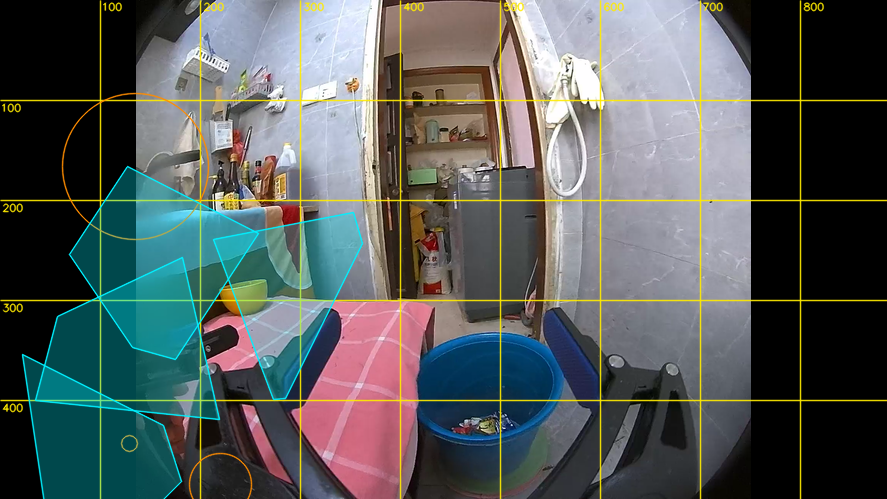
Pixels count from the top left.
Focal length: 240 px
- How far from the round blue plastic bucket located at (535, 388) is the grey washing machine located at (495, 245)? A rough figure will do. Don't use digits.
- Eighty-nine centimetres
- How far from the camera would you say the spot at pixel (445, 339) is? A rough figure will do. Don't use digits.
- One hundred sixteen centimetres
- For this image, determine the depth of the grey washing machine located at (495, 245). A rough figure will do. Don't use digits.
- One hundred twenty-two centimetres
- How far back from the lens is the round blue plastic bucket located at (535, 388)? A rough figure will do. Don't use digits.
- Thirty-seven centimetres
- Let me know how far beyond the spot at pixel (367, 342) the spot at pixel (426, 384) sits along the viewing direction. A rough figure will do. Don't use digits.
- Seven centimetres
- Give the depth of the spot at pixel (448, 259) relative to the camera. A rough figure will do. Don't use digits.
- One hundred eighty-three centimetres
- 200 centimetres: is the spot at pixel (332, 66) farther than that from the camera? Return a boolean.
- False
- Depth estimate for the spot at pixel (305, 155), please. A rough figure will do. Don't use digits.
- Seventy-nine centimetres
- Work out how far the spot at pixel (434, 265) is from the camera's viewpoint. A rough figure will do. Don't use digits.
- One hundred seventy-five centimetres
